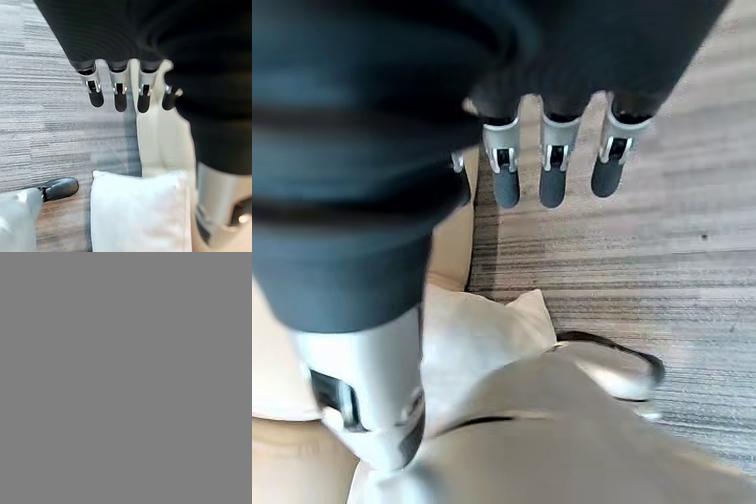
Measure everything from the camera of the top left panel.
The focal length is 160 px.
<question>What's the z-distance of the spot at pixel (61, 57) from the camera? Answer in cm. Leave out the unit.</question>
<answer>68.8</answer>
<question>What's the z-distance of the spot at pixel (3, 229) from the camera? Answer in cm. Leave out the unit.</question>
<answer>27.3</answer>
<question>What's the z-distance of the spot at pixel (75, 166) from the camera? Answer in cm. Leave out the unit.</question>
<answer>62.5</answer>
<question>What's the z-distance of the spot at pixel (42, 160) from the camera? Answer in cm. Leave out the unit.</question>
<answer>60.7</answer>
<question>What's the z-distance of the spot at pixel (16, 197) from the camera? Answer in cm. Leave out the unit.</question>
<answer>42.7</answer>
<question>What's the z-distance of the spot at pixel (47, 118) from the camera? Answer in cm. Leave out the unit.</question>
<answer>63.9</answer>
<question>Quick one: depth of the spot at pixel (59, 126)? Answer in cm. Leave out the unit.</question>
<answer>64.2</answer>
